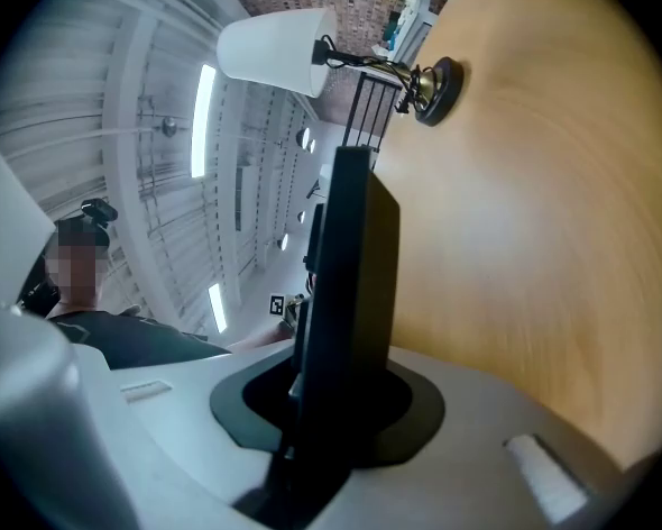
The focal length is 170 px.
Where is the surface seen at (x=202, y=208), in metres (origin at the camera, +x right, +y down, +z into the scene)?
(-2.171, -0.930, 2.364)

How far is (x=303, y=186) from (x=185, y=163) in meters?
2.915

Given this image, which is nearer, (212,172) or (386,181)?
(386,181)

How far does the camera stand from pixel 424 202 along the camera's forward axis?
224 mm

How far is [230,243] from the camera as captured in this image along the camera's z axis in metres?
3.262

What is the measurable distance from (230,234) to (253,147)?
193.4cm

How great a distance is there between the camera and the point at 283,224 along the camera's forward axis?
4.580 meters

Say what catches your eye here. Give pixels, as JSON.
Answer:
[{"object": "keyboard", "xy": [352, 268]}]

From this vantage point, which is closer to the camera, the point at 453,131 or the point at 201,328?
the point at 453,131

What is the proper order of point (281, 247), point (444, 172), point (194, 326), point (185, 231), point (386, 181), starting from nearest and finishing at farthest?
point (444, 172)
point (386, 181)
point (185, 231)
point (194, 326)
point (281, 247)

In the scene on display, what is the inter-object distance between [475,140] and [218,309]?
3.435 meters

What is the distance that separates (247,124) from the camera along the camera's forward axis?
251.0cm

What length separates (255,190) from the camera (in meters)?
3.493

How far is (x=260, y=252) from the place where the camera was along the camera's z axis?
4.681 m

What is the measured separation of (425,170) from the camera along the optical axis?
9.03 inches

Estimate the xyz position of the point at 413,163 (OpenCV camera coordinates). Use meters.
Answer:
(0.161, -0.196, 0.277)

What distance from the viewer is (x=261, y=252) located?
4682 mm

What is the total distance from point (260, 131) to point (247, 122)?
0.633m
